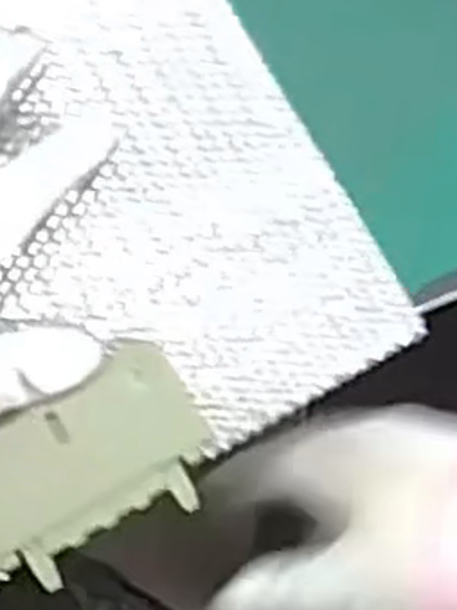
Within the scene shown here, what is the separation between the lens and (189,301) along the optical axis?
405 mm

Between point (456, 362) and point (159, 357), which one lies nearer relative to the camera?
point (159, 357)

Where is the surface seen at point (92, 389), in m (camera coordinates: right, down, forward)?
(-0.045, 0.028, 0.396)

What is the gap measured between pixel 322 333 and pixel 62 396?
0.296 ft

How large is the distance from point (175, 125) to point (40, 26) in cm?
5.8

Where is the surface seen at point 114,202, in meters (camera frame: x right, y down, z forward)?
(-0.039, -0.034, 0.406)

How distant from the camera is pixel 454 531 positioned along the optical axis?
389mm

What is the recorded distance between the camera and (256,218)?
41.0 centimetres

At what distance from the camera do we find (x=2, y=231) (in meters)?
0.383

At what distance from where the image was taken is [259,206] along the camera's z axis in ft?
1.347

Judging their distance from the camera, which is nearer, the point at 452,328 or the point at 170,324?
the point at 170,324

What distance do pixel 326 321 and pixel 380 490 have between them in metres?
0.063

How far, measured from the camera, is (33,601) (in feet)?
1.752

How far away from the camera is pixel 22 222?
0.384m

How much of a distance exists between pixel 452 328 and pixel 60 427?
308mm

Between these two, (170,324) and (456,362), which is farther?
(456,362)

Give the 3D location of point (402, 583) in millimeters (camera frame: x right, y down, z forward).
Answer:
(59, 94, 398)

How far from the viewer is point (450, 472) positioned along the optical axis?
404 mm

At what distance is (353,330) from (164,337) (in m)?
0.064

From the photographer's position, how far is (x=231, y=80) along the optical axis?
1.377ft

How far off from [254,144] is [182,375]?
0.083 meters
